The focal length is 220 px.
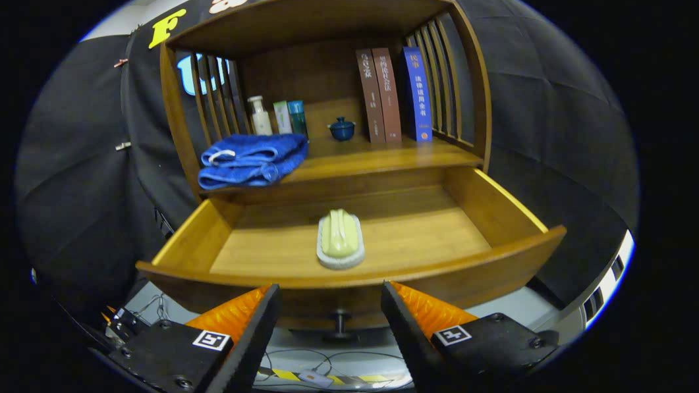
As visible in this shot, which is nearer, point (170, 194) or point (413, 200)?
point (413, 200)

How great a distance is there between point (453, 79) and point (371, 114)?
0.21 metres

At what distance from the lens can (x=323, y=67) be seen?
52.7 cm

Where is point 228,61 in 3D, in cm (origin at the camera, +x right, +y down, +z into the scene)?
(-35.1, -47.7, 44.9)

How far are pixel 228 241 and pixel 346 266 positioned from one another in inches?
9.89

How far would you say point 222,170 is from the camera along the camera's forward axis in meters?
0.33

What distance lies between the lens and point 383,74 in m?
0.41

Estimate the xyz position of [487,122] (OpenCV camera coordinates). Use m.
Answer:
(0.235, -0.141, 0.289)

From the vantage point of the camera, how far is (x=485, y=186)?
301 millimetres

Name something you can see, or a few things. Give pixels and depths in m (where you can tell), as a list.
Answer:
- pale green scrub brush (339, 238): 0.324 m
- wooden cabinet (325, 19)
- small dark blue lidded pot (341, 128): 0.510 m
- little drawer knob (339, 322): 0.172 m
- folded blue towel (252, 159): 0.337 m

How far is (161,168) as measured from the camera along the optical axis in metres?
0.92

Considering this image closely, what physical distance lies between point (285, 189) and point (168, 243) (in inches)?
11.47

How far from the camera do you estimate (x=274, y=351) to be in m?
0.25

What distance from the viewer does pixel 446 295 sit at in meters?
0.17

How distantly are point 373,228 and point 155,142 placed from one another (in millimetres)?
1302

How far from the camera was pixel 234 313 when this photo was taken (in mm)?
87

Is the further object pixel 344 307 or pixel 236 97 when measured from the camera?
pixel 236 97

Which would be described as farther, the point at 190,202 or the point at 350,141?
the point at 190,202
